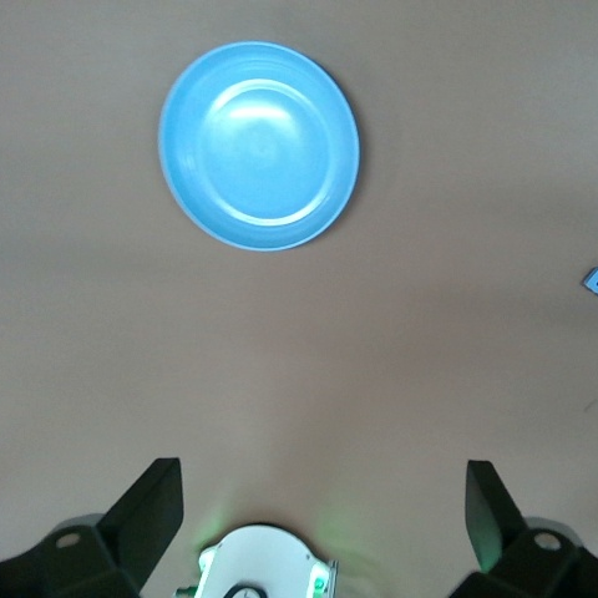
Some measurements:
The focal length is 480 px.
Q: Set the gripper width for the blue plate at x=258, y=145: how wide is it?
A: 20.1cm
